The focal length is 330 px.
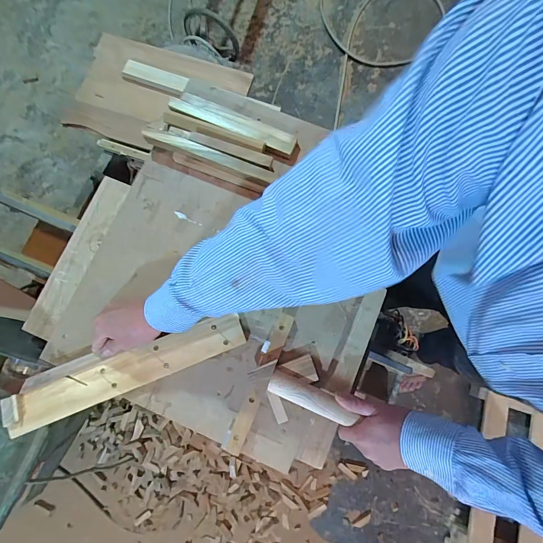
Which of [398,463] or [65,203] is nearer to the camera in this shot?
[398,463]

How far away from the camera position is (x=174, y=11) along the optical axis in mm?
1847

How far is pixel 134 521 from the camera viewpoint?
1.30 meters

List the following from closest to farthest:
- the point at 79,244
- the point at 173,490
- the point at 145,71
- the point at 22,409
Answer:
1. the point at 22,409
2. the point at 79,244
3. the point at 145,71
4. the point at 173,490

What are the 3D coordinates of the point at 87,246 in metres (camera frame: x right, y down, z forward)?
(-0.362, -0.049, 0.646)

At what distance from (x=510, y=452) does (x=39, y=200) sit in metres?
2.00

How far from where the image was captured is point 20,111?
171.9 cm

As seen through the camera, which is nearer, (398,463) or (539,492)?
(539,492)

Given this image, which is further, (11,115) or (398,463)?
(11,115)

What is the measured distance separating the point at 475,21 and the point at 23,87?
7.438 ft

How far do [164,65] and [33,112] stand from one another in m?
1.07

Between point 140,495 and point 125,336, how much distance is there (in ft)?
3.78

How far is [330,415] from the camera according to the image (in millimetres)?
533

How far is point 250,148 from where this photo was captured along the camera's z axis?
62.8 centimetres

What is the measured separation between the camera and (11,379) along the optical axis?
0.64 metres

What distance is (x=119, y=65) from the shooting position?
109.1 cm

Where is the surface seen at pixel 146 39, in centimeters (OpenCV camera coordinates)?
(-70.6, -130.8, 185.5)

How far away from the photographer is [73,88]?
1.74m

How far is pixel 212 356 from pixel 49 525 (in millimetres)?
1420

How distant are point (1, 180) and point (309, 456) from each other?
1.98m

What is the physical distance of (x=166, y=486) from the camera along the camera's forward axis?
1.25 m

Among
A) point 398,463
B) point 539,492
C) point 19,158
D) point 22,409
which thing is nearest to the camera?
point 539,492

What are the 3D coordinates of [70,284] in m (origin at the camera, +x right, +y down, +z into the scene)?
(-0.389, 0.026, 0.636)
